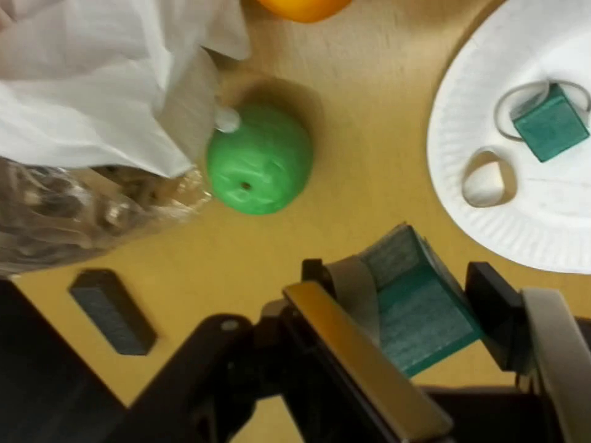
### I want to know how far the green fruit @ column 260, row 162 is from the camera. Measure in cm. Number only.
32.1

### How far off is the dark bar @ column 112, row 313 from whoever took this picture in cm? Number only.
56.5

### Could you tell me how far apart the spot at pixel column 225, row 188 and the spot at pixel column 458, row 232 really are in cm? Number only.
19.7

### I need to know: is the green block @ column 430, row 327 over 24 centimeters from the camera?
no

